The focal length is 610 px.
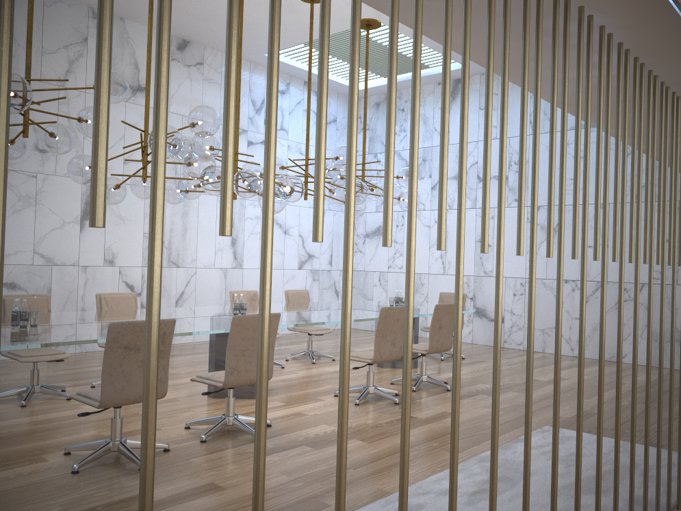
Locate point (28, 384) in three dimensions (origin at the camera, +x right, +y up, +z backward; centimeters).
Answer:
(-305, -126, -595)

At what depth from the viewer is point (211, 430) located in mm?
4786

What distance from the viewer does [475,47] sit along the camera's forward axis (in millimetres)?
2972

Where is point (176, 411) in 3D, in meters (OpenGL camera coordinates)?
(-1.52, -1.44, -5.62)

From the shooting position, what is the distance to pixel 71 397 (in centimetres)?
423

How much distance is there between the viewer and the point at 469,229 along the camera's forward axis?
445 inches

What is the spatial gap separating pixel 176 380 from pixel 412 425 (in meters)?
3.01

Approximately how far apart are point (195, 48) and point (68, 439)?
7.32 meters

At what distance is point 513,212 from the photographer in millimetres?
10731

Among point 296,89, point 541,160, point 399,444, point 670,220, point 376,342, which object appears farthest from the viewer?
point 296,89

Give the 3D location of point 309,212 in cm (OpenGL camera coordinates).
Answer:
(-62, 87, -1222)

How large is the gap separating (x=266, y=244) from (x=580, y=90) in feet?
5.63

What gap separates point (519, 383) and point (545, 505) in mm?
4027

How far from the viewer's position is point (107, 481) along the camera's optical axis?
12.6 ft

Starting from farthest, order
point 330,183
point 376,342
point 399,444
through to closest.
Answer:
point 330,183, point 376,342, point 399,444

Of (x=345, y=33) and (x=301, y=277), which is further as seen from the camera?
(x=301, y=277)

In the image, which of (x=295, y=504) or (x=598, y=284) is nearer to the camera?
(x=295, y=504)

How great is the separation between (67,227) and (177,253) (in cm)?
184

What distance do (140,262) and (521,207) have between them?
27.4 ft

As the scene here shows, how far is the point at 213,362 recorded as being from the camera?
6.21 m

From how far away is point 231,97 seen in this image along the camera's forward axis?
1.09m

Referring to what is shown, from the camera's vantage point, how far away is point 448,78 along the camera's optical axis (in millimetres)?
1629

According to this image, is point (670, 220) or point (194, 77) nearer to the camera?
point (670, 220)
